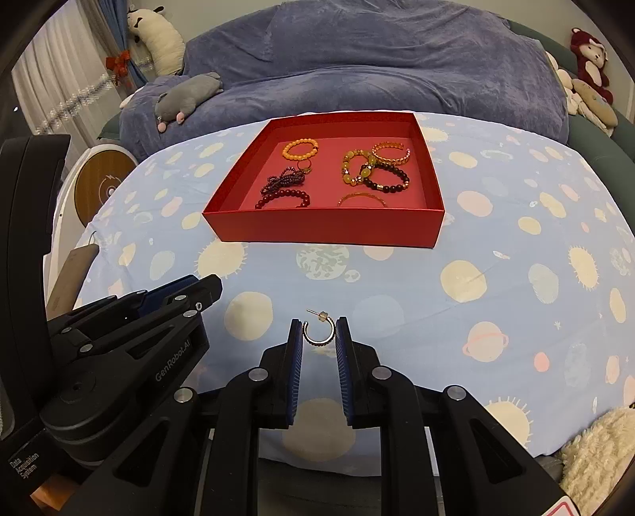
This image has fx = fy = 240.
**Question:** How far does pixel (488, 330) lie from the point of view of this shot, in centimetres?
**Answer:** 16.6 centimetres

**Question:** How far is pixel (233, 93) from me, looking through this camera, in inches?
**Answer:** 37.4 inches

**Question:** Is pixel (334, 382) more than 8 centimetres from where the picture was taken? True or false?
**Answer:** true

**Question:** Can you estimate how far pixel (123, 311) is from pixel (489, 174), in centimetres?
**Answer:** 43.7 centimetres

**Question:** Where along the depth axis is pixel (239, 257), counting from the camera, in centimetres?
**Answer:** 26.0 centimetres

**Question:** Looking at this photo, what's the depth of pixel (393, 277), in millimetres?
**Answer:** 215 millimetres

